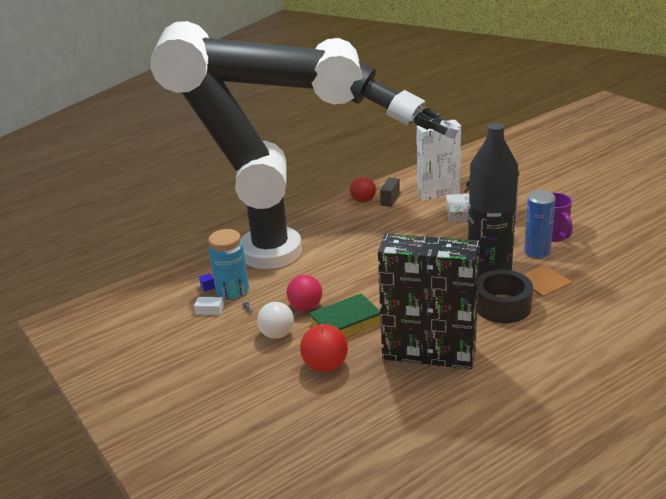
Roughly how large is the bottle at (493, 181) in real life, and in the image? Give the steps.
Physical size ≈ 28.9 cm
Endpoints: (491, 270), (495, 123)
Size in the image = √((495 - 491)² + (270 - 123)²) = 147 px
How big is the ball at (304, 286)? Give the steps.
Physical size ≈ 6.5 cm
Endpoints: (304, 274), (304, 309)
Size in the image = 309 - 274 = 35 px
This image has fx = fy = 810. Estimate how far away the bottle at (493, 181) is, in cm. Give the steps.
Distance from the camera = focal length × physical size / size in the image = 810 × 28.9 / 147 = 159.2 cm
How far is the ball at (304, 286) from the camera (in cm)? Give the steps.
Distance from the camera = focal length × physical size / size in the image = 810 × 6.5 / 35 = 150.4 cm
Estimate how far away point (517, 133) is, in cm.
215.9
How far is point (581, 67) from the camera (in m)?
4.44
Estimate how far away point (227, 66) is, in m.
1.49
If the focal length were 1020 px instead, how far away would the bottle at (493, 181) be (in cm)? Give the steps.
Distance from the camera = focal length × physical size / size in the image = 1020 × 28.9 / 147 = 200.5 cm
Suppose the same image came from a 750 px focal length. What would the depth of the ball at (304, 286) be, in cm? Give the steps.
Distance from the camera = focal length × physical size / size in the image = 750 × 6.5 / 35 = 139.3 cm
